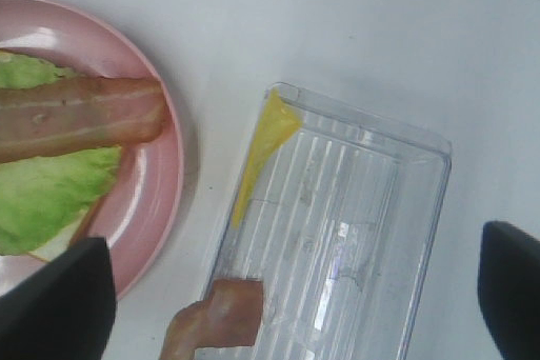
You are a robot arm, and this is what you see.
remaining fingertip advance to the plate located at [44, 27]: 241 mm
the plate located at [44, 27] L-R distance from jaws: 151 mm left
